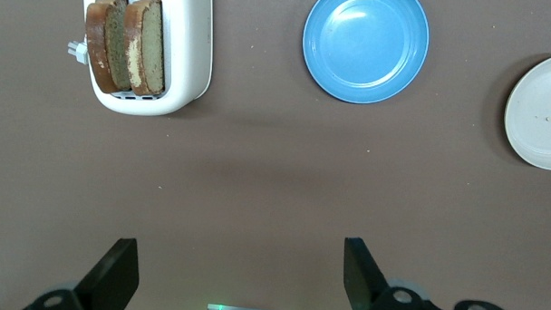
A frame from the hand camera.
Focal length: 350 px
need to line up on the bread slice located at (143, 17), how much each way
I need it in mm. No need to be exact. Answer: Relative to where the gripper currently aims, the bread slice located at (143, 17) lies 116 millimeters to the left and 143 millimeters up.
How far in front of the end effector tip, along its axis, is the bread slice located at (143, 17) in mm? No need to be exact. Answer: The axial distance from the jaws to the bread slice located at (143, 17) is 216 millimeters.
